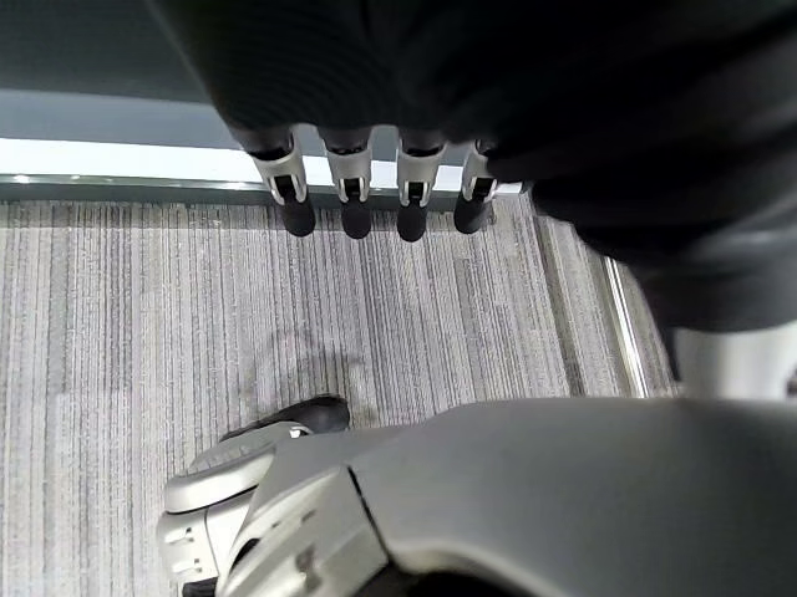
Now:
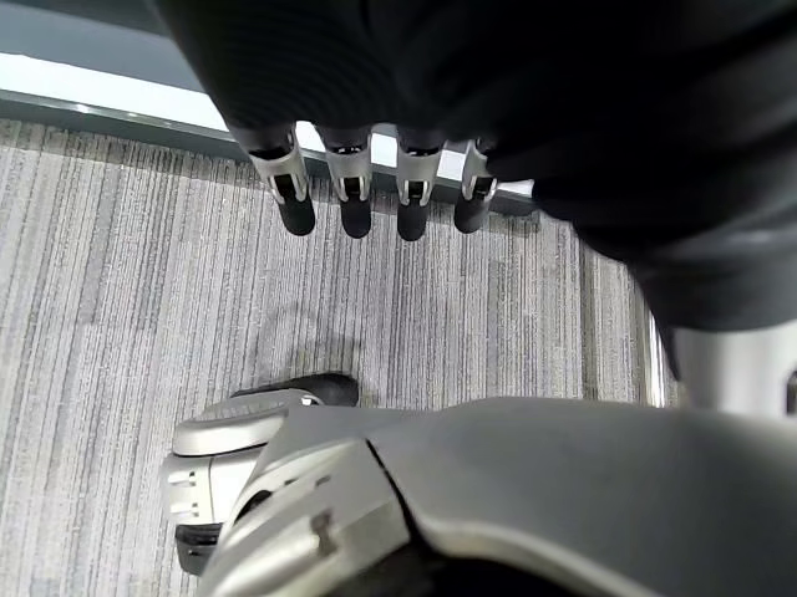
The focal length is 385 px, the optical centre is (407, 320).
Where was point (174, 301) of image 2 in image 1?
[146, 355]
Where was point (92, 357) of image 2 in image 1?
[70, 427]
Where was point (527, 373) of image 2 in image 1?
[509, 361]
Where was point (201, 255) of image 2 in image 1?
[165, 303]
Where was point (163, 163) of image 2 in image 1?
[112, 218]
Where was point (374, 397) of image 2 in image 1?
[365, 413]
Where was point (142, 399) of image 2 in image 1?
[129, 461]
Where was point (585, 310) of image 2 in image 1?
[553, 290]
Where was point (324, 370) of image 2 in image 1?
[311, 395]
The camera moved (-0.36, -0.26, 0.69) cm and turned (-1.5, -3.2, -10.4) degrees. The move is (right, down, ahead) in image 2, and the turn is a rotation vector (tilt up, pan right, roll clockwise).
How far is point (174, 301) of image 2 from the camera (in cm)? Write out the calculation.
Same point in image 1: (146, 355)
Lens distortion: small
Corrected for the turn = (146, 355) rotated by (1.5, 3.2, 10.4) degrees = (175, 300)
Shift in x = 175 - 174 = 1 px, too small to triangulate
Depth ≈ 55.0 cm
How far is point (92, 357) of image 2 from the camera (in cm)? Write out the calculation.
Same point in image 1: (70, 427)
Lens distortion: small
Corrected for the turn = (70, 427) rotated by (1.5, 3.2, 10.4) degrees = (96, 354)
Shift in x = 96 - 92 = 4 px, too small to triangulate
Depth ≈ 51.6 cm
